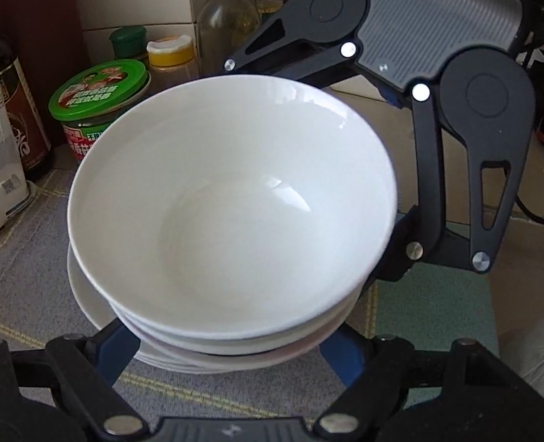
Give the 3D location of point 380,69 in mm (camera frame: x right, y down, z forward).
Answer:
(47, -63, 142)

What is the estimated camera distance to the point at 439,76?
0.426 feet

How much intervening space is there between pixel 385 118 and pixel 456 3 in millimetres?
309

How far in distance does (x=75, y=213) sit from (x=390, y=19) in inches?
5.83

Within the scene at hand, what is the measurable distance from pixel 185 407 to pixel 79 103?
10.70 inches

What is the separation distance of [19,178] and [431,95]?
329mm

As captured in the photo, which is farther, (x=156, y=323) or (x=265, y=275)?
(x=265, y=275)

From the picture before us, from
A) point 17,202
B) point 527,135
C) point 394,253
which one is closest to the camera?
point 527,135

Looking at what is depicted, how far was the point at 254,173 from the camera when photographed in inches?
6.27

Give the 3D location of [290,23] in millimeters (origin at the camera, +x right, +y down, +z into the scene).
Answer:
(11, -98, 164)

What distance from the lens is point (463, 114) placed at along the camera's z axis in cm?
12.4

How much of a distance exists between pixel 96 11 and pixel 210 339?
17.14 inches

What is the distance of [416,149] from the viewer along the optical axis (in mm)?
134

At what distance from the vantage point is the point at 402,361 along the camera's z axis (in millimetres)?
85

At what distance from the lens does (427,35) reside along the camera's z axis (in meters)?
0.130

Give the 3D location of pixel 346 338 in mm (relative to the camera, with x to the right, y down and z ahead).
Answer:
(25, 38, 116)

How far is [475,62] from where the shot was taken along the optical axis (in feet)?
0.393

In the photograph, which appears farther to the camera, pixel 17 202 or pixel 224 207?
pixel 17 202

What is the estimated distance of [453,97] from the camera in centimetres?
12.6

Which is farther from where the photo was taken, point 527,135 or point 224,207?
point 224,207

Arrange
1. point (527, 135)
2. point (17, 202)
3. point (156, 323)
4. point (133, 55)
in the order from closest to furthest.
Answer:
1. point (156, 323)
2. point (527, 135)
3. point (17, 202)
4. point (133, 55)

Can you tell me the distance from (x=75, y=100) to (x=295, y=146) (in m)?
0.256

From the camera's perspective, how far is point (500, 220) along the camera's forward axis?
11.5cm
